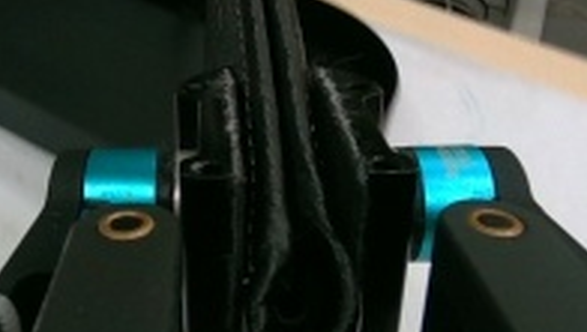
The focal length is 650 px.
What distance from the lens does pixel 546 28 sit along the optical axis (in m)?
1.72

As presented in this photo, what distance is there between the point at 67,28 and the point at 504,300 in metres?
0.34

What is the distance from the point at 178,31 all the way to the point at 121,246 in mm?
312

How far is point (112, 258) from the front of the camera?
0.227 feet

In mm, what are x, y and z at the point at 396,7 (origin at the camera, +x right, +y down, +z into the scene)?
(69, -109, 456)

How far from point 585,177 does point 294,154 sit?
0.863 feet

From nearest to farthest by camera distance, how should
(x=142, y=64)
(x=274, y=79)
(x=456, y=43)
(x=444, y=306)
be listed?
(x=444, y=306)
(x=274, y=79)
(x=142, y=64)
(x=456, y=43)

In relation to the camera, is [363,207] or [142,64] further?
[142,64]

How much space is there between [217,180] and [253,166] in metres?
0.01

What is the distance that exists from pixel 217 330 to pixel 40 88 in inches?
10.49

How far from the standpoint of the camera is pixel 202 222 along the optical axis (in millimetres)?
84

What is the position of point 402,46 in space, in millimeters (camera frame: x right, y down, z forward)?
(62, -70, 387)

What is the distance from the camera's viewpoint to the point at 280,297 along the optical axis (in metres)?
0.09

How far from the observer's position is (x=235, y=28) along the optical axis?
124 millimetres

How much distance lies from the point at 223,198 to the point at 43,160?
0.23m

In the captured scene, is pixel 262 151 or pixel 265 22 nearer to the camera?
pixel 262 151

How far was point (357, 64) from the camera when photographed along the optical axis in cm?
34.4

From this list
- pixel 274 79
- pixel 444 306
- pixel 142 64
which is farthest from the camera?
pixel 142 64

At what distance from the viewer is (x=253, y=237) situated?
0.291ft

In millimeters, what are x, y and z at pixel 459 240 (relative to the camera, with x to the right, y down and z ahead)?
(18, 8, 76)

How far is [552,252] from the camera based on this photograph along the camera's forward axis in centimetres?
7.5

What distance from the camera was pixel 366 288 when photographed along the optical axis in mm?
91

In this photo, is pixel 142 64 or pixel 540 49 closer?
pixel 142 64
